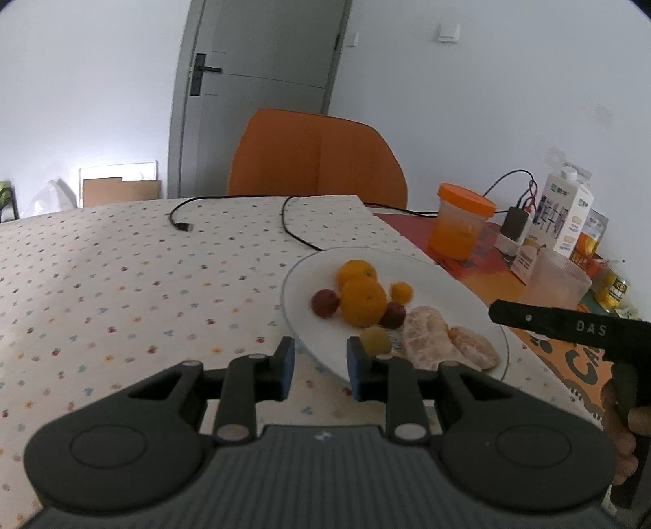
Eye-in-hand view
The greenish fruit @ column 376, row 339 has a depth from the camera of 228 millimetres.
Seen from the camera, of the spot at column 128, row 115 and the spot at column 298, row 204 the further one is the spot at column 128, row 115.
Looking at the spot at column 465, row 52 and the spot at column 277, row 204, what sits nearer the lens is the spot at column 277, row 204.
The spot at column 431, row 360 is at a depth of 218 millimetres.
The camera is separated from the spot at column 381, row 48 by 1126 millimetres.
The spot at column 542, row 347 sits 301 millimetres from the camera.
